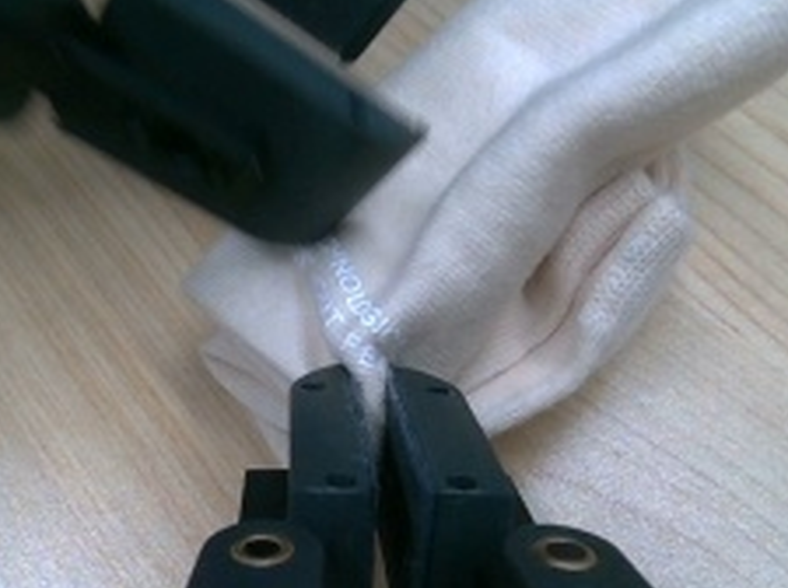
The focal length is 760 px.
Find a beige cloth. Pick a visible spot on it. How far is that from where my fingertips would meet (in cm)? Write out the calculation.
Where the fingertips would meet: at (367, 449), depth ≈ 11.2 cm
Beige cloth: at (485, 278), depth ≈ 9.2 cm
Ahead = object depth − fingertip depth = 9.2 − 11.2 = -2.0 cm
Right of the fingertips ≈ 1.3 cm
Down from the fingertips ≈ -2.2 cm
Distance = √(ahead² + right² + down²) = √((-2.0)² + 1.3² + (-2.2)²) = 3.2 cm
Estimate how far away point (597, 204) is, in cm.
9.5
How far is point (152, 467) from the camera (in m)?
0.122
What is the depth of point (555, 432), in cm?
11.2
